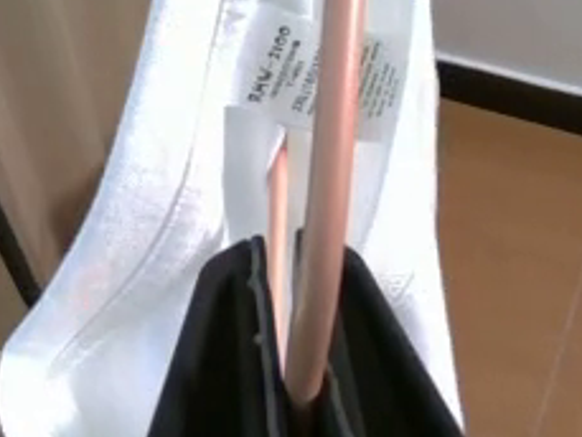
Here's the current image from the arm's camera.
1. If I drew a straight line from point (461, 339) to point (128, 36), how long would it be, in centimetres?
Close to 70.0 cm.
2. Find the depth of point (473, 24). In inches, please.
I'd estimate 57.9 in.
